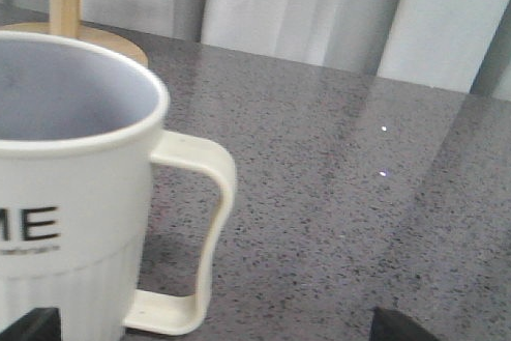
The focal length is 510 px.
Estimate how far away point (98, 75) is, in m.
0.182
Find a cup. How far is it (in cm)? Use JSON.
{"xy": [3, 193], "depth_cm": 12.5}
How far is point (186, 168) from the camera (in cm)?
15.2
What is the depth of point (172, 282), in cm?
23.1
